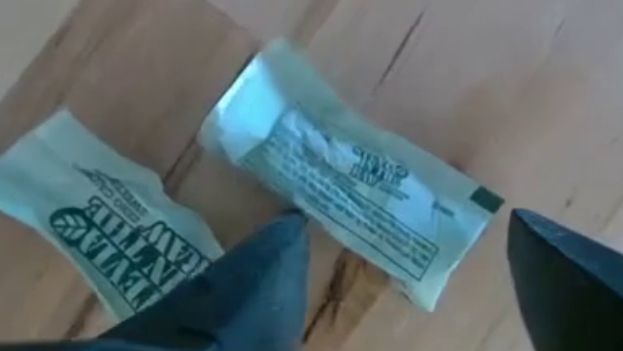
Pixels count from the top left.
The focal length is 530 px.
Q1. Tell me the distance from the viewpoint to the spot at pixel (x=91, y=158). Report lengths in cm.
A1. 10.8

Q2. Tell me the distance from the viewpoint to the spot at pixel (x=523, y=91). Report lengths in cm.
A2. 11.0

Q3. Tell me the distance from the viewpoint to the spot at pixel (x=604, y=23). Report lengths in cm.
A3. 10.9

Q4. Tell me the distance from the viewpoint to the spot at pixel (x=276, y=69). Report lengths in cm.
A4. 10.5

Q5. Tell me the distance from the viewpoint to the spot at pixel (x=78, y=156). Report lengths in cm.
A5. 10.8

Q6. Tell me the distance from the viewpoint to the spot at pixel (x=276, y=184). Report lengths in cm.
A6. 10.5

